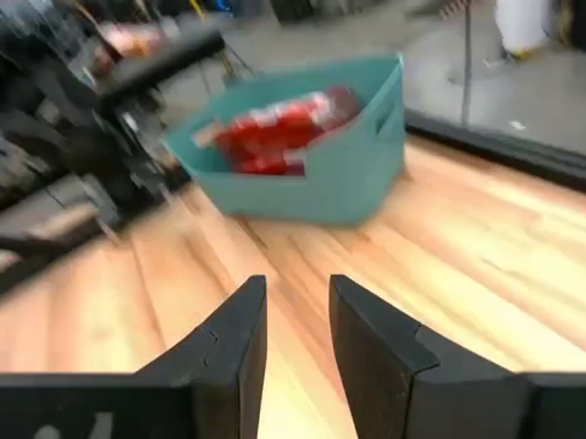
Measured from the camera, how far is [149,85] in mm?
840

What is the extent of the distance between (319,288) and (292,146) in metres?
0.180

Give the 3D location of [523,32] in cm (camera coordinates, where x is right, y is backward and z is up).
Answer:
(122.1, -218.8, 99.7)

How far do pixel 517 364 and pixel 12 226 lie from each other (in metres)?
0.886

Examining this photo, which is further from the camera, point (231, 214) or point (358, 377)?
point (231, 214)

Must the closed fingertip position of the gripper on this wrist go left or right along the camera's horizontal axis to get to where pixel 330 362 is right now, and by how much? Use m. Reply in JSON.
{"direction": "right", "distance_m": 0.026}

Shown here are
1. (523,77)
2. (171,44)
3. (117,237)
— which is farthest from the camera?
(523,77)

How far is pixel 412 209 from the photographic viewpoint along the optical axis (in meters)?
0.416

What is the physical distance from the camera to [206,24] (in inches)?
35.72

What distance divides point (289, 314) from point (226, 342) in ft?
0.998

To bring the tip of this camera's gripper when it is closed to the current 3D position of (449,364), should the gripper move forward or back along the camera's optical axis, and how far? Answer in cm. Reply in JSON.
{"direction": "back", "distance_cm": 4.7}

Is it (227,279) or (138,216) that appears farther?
(138,216)

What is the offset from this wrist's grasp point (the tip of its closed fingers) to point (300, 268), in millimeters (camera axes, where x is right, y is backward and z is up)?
(4, -295, -31)

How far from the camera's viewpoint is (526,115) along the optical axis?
5.965 feet

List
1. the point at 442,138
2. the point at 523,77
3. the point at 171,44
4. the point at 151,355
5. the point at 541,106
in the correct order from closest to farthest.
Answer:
1. the point at 151,355
2. the point at 442,138
3. the point at 171,44
4. the point at 541,106
5. the point at 523,77

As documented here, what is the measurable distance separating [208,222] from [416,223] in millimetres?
271

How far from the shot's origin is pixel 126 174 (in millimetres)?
600

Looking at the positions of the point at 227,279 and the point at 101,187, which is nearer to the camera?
the point at 227,279

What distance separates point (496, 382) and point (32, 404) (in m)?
0.046

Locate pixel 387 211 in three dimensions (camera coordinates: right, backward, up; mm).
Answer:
(99, -428, 8)

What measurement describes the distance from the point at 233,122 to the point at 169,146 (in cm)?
8.9

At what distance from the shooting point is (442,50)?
8.667 feet

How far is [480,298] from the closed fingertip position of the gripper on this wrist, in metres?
0.251

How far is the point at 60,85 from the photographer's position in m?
0.354

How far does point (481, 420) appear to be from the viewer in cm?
4.6

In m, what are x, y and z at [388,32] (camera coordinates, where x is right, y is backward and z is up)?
(0.761, -3.224, 1.496)

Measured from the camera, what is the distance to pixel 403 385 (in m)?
0.064
